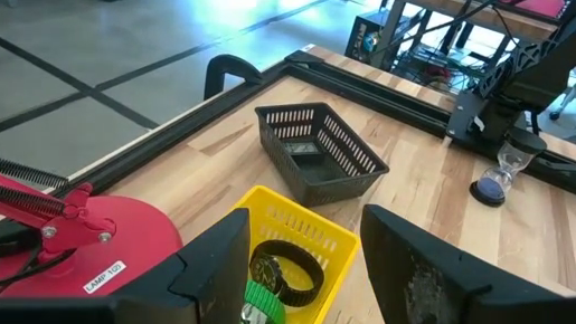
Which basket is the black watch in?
the yellow one
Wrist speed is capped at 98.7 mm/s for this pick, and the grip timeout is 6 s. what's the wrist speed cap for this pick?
98.7 mm/s
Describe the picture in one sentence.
A gripper's dark fingers reach over a wooden table holding a yellow basket with a watch in it, a black basket, an hourglass and a red lamp base.
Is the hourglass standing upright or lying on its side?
standing, leaning a bit in view
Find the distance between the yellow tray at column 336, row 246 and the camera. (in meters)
0.34 m
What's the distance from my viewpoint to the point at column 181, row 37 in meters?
2.82 m
